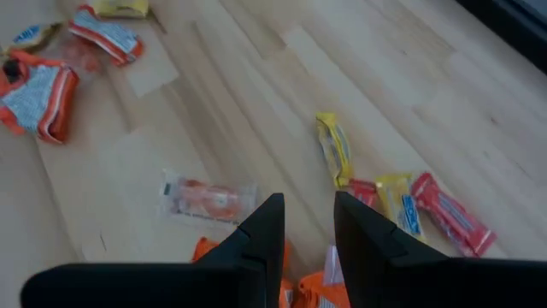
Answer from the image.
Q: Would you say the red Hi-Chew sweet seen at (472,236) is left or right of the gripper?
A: right
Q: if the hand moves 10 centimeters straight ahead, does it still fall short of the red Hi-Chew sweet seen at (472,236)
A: no
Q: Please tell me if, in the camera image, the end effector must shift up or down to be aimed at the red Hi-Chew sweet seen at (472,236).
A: down
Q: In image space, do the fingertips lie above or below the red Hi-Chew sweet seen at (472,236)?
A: above
